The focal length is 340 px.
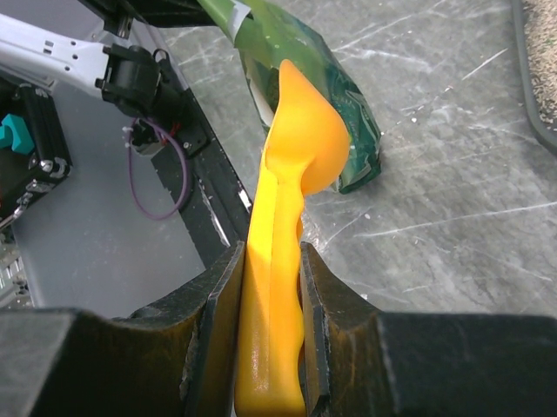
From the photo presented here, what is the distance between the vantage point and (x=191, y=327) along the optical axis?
62 mm

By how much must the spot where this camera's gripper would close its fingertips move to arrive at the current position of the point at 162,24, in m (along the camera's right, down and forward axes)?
(-0.092, -0.163, 0.119)

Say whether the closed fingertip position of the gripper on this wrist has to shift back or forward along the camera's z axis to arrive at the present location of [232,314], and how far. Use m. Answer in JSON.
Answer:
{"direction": "back", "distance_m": 0.047}

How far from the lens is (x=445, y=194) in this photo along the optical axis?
43.0cm

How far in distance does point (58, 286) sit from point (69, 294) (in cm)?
3.3

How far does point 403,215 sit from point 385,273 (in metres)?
0.079

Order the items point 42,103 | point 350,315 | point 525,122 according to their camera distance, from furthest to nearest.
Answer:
point 42,103 > point 525,122 > point 350,315

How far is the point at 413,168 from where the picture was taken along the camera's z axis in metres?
0.447

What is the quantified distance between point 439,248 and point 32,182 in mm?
703

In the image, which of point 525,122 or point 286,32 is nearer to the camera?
point 286,32

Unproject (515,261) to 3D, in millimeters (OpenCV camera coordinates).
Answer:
(267, 64, 393)

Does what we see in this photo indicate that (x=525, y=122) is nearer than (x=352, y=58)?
Yes

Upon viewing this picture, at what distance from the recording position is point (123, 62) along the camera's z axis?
46.3cm

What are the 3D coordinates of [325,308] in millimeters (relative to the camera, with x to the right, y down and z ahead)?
(9, 23, 77)

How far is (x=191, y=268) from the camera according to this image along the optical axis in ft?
1.792

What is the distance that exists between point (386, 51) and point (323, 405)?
0.507 metres

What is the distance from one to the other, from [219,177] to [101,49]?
237 millimetres

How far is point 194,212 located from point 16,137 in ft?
1.215

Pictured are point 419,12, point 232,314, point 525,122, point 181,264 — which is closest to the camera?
point 232,314

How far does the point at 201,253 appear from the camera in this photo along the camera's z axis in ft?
1.781

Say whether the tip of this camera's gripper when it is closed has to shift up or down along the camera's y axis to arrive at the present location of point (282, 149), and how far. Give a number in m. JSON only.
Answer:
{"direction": "up", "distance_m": 0.047}

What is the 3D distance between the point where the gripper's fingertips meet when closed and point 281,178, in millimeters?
34

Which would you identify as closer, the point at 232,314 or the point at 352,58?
the point at 232,314

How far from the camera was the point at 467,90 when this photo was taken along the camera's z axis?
43.5 centimetres

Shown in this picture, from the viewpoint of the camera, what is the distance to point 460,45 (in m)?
0.445

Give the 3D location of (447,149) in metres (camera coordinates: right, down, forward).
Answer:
(0.208, -0.073, 0.435)

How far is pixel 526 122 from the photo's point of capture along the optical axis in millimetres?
406
